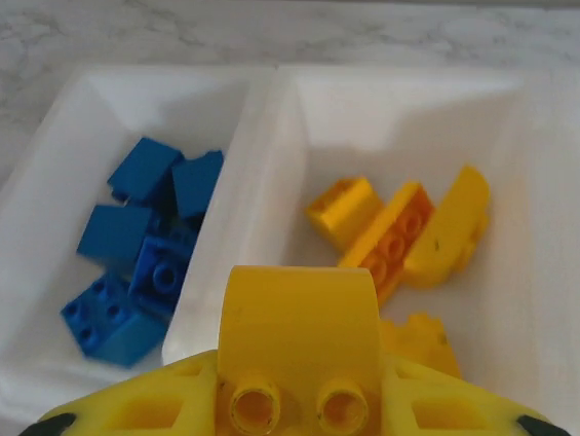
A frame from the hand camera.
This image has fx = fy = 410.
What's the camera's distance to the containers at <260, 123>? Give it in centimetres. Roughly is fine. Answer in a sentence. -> From the viewpoint of this photo, the containers at <260, 123> are 18 cm away.
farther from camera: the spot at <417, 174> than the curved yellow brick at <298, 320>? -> Yes.
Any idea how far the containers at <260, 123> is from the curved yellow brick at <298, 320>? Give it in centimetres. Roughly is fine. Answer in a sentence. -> A straight line from the containers at <260, 123> to the curved yellow brick at <298, 320> would be 12 cm long.
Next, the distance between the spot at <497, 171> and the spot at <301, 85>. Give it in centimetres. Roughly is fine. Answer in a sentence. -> The Euclidean distance from the spot at <497, 171> to the spot at <301, 85> measures 10 cm.
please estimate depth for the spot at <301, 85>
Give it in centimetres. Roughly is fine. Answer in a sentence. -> The range from the camera to the spot at <301, 85> is 19 cm.
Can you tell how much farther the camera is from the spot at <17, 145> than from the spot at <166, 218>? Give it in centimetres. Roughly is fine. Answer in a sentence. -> The extra depth of the spot at <17, 145> over the spot at <166, 218> is 9 cm.
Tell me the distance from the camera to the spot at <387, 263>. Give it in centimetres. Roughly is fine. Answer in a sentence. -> From the viewpoint of this photo, the spot at <387, 263> is 20 cm away.
